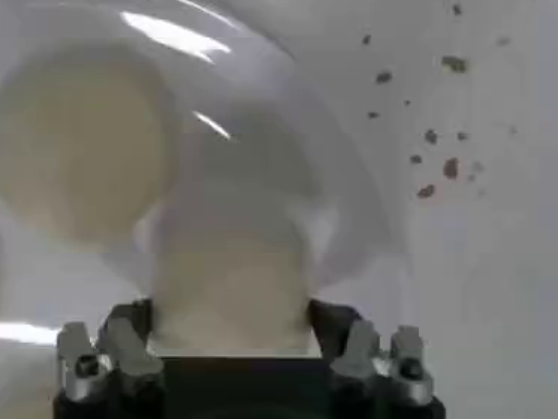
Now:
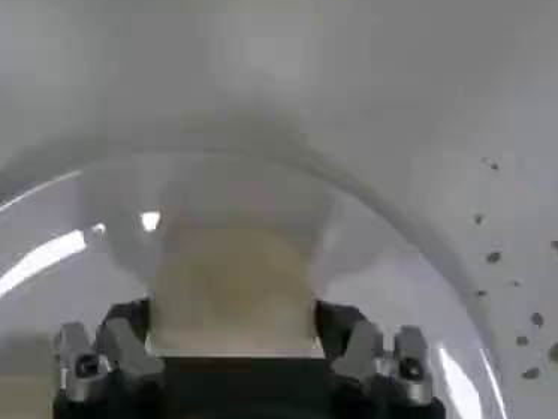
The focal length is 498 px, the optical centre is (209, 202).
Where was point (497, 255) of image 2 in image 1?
[387, 75]
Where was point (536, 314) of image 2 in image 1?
[429, 132]
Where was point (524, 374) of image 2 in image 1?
[420, 193]
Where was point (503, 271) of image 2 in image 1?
[393, 92]
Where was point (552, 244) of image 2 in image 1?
[442, 62]
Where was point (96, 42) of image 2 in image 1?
out of view
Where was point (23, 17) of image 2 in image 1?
out of view
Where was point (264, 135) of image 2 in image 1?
out of view
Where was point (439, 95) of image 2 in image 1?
out of view
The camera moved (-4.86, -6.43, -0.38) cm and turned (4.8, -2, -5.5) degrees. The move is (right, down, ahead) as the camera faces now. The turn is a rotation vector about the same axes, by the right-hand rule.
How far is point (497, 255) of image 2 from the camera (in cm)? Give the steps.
Match in image 1: (387, 75)
Lens distortion: small
Corrected for the turn = (387, 75) rotated by (-4.8, 2, 5.5) degrees = (413, 135)
Disparity in y = 135 − 255 = -120 px
Pixels from centre = 135 − 202 = -67 px
Depth = (focal length × move down − pixels from centre × move ahead) ÷ disparity = (498 × (-6.43) − (-67) × (-0.38)) ÷ (-120) = (-3202.14 − 25.46) ÷ (-120) = -3227.6 ÷ (-120) = 26.9 cm
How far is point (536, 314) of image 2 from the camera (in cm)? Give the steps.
Match in image 1: (429, 132)
Lens distortion: small
Corrected for the turn = (429, 132) rotated by (-4.8, 2, 5.5) degrees = (452, 196)
Disparity in y = 196 − 314 = -118 px
Pixels from centre = 196 − 202 = -6 px
Depth = (focal length × move down − pixels from centre × move ahead) ÷ disparity = (498 × (-6.43) − (-6) × (-0.38)) ÷ (-118) = (-3202.14 − 2.28) ÷ (-118) = -3204.42 ÷ (-118) = 27.2 cm
